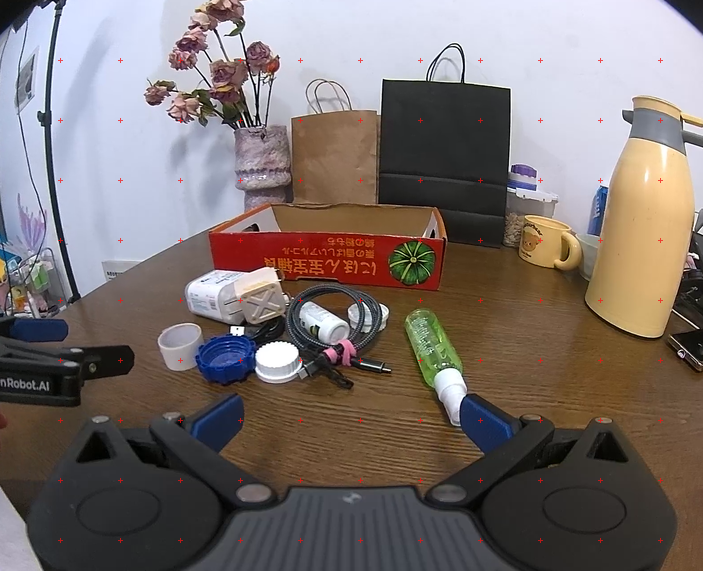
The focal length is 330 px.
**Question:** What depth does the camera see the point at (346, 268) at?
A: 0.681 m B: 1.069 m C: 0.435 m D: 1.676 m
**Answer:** C: 0.435 m

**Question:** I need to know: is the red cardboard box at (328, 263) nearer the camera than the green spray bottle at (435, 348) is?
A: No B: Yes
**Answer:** A: No

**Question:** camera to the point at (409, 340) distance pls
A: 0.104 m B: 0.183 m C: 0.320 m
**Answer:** C: 0.320 m

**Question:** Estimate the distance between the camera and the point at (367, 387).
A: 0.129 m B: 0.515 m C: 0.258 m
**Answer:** C: 0.258 m

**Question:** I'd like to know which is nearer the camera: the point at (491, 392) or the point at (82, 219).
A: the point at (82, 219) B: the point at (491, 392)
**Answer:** B: the point at (491, 392)

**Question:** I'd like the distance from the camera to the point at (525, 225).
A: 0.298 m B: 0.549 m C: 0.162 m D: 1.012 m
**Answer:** B: 0.549 m

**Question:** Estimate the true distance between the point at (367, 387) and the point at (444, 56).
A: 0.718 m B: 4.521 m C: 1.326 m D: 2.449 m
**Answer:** A: 0.718 m

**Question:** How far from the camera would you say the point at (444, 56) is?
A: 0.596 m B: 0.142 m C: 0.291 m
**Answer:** A: 0.596 m

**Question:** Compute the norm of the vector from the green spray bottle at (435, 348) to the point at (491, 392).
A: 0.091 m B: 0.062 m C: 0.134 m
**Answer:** B: 0.062 m

